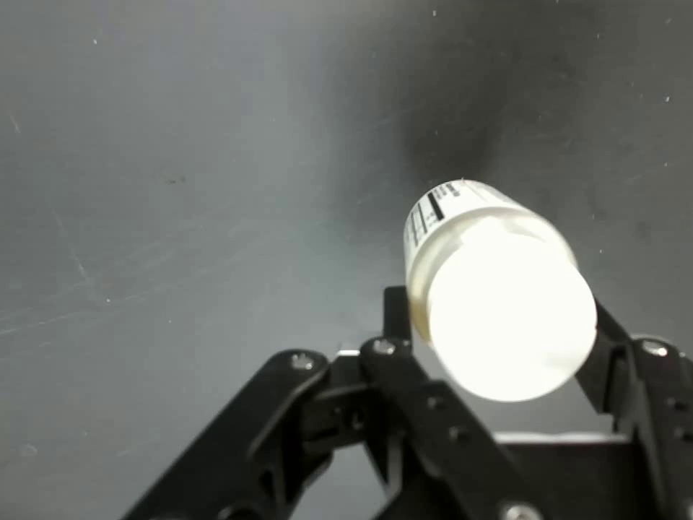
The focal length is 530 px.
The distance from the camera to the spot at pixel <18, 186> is 320 mm.
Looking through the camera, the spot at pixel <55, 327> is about 342 mm away.
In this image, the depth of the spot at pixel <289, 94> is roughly 294 mm.
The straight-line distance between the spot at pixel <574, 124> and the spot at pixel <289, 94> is 159 mm.
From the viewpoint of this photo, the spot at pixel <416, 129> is 294 mm away.
